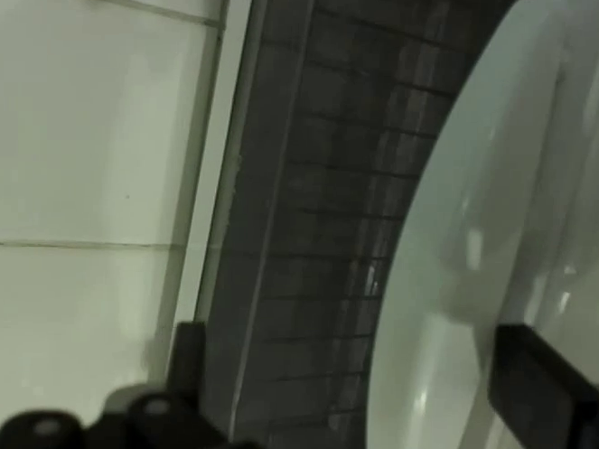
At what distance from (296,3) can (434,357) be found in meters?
0.174

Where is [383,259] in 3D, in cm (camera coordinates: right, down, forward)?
(4.5, 1.9, 36.1)

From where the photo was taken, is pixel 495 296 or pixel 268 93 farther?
pixel 268 93

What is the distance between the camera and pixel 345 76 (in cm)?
30.6

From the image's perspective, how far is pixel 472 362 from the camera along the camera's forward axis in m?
0.169

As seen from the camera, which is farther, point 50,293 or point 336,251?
point 336,251

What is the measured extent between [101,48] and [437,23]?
160 millimetres

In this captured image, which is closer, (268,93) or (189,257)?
(268,93)

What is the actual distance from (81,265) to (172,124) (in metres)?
0.082

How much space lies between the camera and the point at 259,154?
0.294 meters

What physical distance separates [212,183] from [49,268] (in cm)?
8.8

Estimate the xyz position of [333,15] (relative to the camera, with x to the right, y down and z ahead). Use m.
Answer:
(0.014, -0.089, 0.291)

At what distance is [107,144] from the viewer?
309 millimetres

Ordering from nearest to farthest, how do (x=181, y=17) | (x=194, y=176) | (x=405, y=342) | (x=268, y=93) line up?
(x=405, y=342), (x=268, y=93), (x=181, y=17), (x=194, y=176)

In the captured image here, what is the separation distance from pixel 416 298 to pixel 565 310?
4.7cm

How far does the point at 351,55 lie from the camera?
0.305 metres

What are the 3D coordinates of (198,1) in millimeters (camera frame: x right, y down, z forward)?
(-49, -107, 321)

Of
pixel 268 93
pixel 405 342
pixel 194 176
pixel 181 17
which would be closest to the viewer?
pixel 405 342

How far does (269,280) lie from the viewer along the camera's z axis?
0.315 metres

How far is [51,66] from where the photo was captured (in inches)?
11.26

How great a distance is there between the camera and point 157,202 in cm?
33.1

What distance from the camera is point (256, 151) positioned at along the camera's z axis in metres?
0.294

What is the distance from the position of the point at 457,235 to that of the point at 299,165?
15.2 cm
